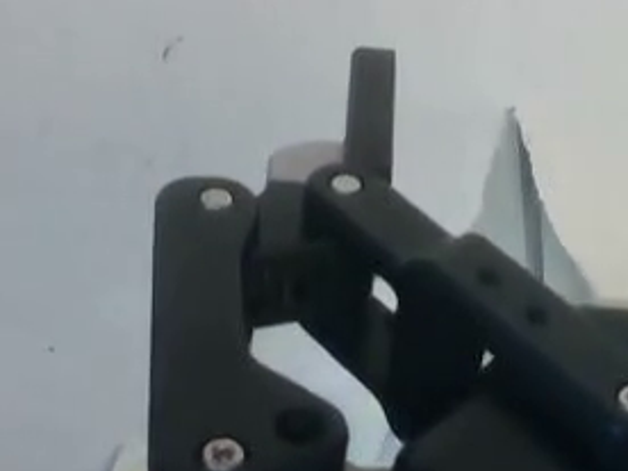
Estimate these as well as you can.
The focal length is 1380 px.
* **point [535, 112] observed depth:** 63.7 centimeters
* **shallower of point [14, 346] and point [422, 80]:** point [422, 80]
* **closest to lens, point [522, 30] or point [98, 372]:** point [522, 30]
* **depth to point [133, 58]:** 62.3 centimeters
